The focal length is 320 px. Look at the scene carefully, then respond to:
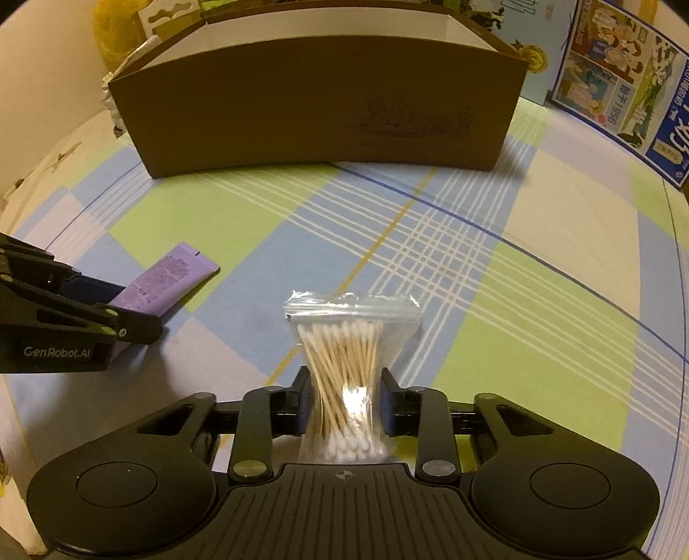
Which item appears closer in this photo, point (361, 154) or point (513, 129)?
point (361, 154)

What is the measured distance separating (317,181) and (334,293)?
112 millimetres

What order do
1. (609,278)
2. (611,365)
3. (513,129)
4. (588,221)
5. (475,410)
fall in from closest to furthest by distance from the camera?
(475,410)
(611,365)
(609,278)
(588,221)
(513,129)

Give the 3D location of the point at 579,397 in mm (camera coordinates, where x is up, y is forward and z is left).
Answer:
(-64, 159, -151)

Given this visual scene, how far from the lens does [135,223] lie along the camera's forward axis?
9.42 inches

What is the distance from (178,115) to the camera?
21.2 centimetres

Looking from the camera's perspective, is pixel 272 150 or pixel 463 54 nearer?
pixel 463 54

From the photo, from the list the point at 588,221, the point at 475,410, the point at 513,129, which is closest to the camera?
the point at 475,410

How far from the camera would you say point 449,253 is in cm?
21.7

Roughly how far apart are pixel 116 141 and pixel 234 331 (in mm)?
376

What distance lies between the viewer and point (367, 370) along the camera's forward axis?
0.447 feet

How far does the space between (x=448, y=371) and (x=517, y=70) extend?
224 millimetres

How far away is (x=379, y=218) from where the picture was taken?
0.770 feet

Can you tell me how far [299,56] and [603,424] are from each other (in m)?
0.322

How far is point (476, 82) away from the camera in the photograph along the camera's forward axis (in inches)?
7.34

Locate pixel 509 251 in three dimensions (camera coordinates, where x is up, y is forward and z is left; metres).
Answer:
(0.034, 0.218, -0.124)

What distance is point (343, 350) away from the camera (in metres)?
0.141

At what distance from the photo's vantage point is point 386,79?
194mm

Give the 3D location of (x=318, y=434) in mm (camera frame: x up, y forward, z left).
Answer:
(-56, 124, 10)

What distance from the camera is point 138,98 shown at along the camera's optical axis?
19.0 centimetres

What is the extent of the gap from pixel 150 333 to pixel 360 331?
12.4 cm

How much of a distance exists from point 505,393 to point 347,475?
0.144 m

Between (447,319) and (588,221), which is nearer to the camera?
(447,319)
